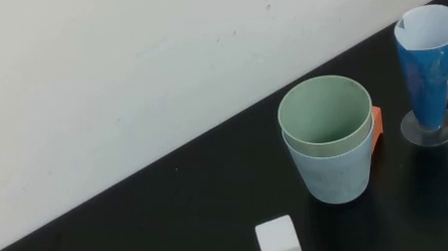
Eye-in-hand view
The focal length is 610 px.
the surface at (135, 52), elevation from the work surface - 144 mm
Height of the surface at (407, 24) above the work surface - 122 mm
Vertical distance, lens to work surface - 480 mm
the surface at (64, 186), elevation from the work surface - 35 mm
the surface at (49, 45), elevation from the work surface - 197 mm
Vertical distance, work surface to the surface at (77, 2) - 221 mm
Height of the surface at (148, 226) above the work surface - 0 mm
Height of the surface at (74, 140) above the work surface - 83 mm
